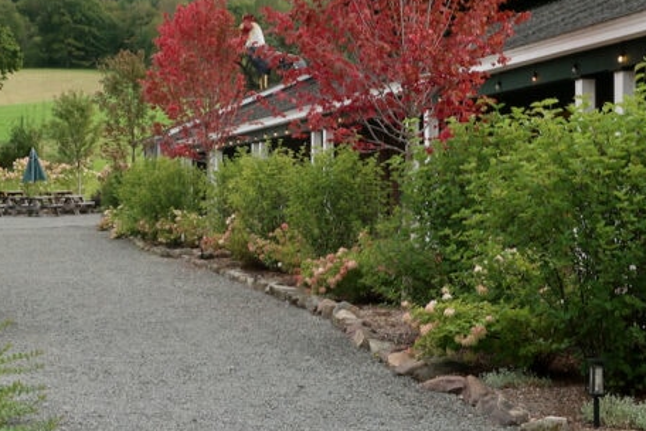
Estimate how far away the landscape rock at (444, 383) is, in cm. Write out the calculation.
Edge pixels: (421, 384), (467, 384)
Real span ~ 29.2 cm
Apparent span = 467 - 421 = 46 px
Focal length ~ 980 px
Depth = focal length * real span / apparent span = 980 * 29.2 / 46 = 622.1 cm
